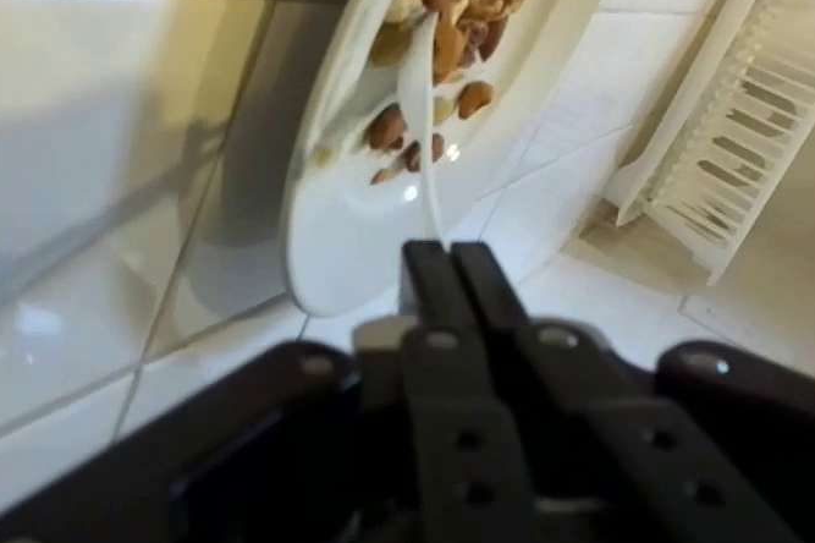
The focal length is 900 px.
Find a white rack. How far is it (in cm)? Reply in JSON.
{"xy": [799, 16], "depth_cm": 92.8}
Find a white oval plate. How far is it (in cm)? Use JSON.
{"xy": [348, 218], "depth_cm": 29.4}
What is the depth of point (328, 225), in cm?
27.2
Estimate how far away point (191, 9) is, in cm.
18.8
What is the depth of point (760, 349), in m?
0.91
